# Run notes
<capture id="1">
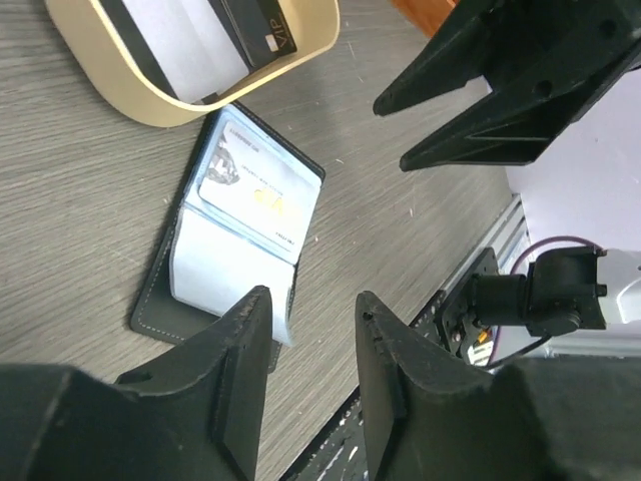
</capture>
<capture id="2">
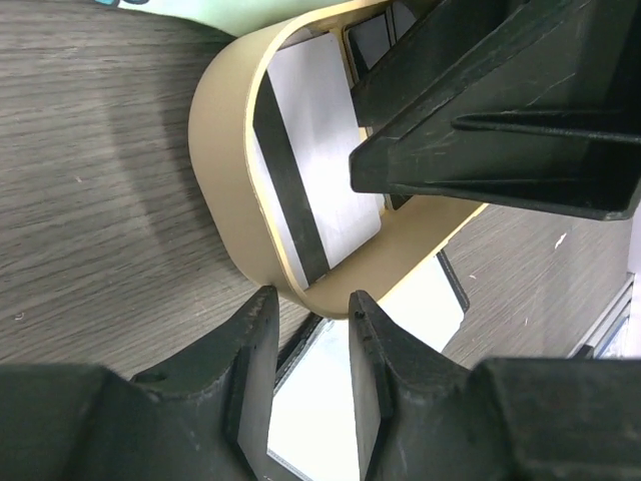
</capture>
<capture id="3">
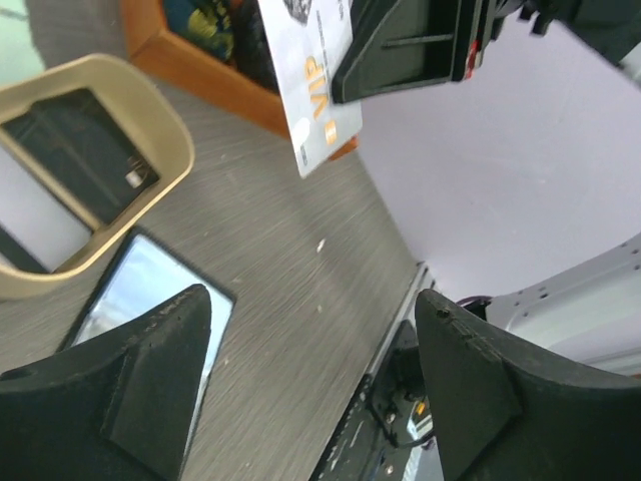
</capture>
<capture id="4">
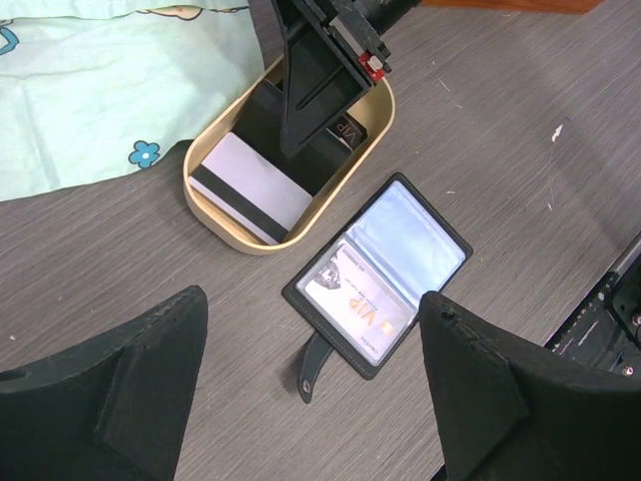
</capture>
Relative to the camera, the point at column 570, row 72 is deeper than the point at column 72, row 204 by 201 millimetres.
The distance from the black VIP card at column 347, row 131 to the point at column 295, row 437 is 251 millimetres.
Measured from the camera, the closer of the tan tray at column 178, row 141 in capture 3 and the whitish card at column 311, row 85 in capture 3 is the whitish card.
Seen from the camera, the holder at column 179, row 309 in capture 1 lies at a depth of 239 millimetres.
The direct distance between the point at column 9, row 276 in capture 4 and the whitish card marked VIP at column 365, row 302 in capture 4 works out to 258 millimetres.
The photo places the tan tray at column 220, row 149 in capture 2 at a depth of 123 millimetres.
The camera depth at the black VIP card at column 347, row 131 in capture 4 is 372 millimetres.
